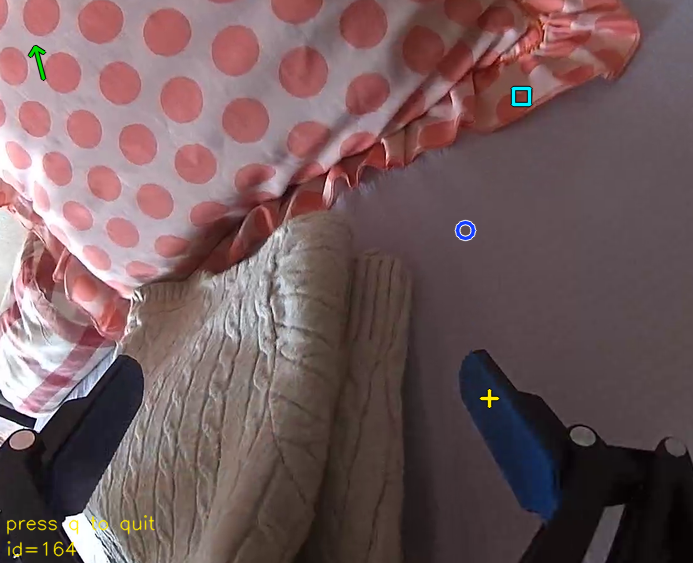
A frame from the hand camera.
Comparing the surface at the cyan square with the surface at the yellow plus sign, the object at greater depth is the surface at the cyan square.
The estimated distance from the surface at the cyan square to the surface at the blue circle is 0.087m.
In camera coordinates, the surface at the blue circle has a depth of 0.183m.
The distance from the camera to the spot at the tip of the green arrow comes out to 0.139m.
